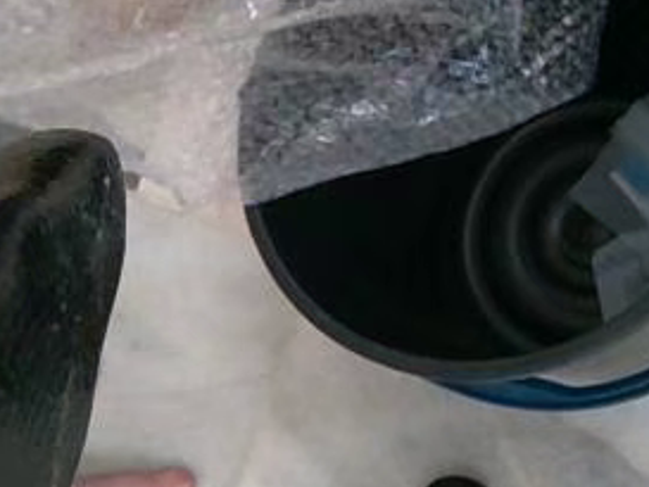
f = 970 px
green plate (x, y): Not in frame.
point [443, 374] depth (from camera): 19 inches.
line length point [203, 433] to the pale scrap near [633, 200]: 16 inches.
